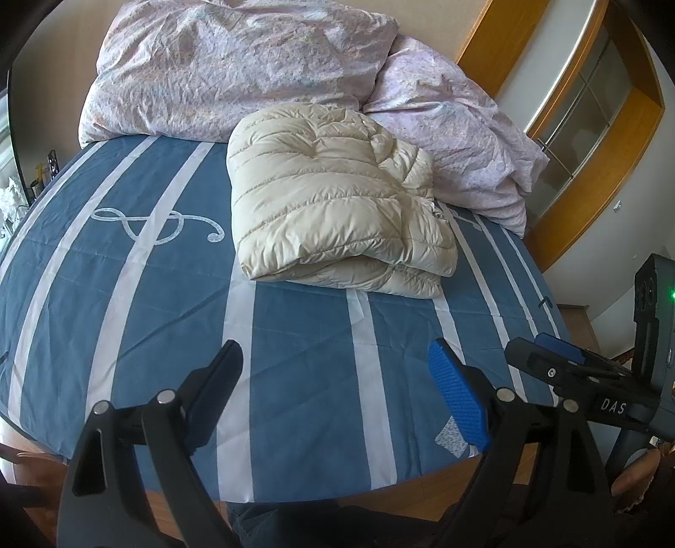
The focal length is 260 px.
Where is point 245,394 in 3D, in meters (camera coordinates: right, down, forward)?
(-0.077, 0.102, 0.198)

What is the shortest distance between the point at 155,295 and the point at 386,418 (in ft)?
0.854

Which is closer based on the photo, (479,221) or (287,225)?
(287,225)

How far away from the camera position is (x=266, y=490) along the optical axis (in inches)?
5.93

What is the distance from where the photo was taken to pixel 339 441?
19.8 cm

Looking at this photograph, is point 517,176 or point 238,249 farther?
point 517,176

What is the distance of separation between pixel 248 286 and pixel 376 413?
183 mm

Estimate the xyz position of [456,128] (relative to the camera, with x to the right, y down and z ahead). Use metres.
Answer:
(0.257, -0.313, 0.445)

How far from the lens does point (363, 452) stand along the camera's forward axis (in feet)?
0.643

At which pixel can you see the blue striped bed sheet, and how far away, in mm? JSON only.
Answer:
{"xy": [295, 346], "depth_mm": 242}

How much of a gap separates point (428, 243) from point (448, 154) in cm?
34.1

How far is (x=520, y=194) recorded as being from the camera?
23.46 inches

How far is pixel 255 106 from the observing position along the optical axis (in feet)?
1.288

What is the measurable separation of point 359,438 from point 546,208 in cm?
175.0

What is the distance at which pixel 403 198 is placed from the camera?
297 mm

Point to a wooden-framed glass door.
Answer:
[591, 118]

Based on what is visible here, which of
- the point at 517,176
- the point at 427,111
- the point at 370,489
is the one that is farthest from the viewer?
the point at 517,176

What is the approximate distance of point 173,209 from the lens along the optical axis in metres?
0.287

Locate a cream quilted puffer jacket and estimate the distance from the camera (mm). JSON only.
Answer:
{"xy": [338, 198], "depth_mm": 239}

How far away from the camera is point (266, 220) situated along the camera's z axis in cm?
22.9
